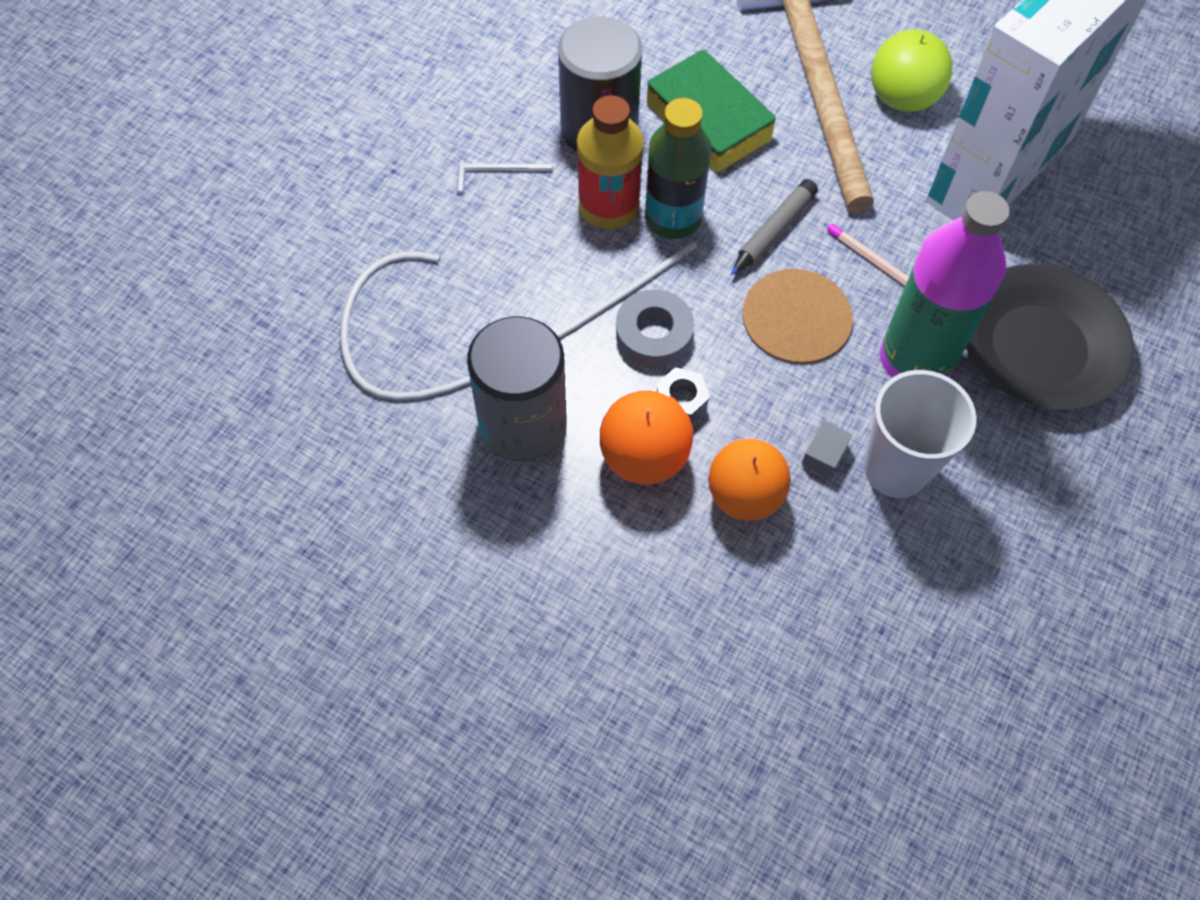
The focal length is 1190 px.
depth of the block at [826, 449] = 0.956 m
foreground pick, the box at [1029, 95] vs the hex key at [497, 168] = The box
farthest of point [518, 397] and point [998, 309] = Point [998, 309]
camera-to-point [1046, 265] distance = 1.037 m
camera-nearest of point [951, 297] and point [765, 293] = Point [951, 297]
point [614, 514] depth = 0.951 m
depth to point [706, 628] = 0.909 m
